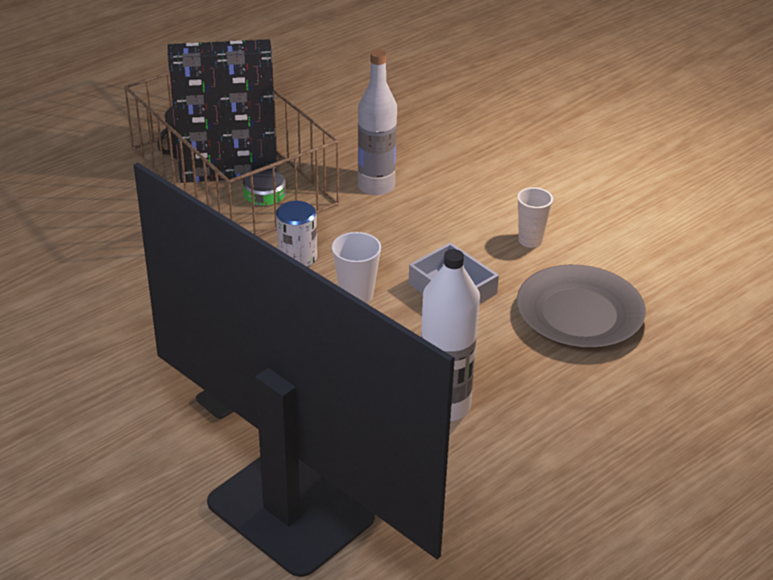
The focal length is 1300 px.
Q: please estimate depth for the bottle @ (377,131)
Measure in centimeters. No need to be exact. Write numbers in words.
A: two hundred fifty-two centimetres
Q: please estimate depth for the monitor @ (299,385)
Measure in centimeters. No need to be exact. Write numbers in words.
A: one hundred seventy-seven centimetres
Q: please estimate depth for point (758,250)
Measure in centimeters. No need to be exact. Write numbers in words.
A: two hundred fifty centimetres
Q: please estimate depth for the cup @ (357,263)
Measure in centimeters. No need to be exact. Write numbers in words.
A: two hundred twenty-seven centimetres
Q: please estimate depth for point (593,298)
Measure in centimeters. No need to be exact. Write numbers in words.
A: two hundred thirty-seven centimetres
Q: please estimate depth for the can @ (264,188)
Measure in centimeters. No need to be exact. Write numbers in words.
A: two hundred fifty-seven centimetres
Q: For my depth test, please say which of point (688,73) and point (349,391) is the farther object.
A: point (688,73)
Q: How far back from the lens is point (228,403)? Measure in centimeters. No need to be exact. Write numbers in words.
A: one hundred ninety-four centimetres
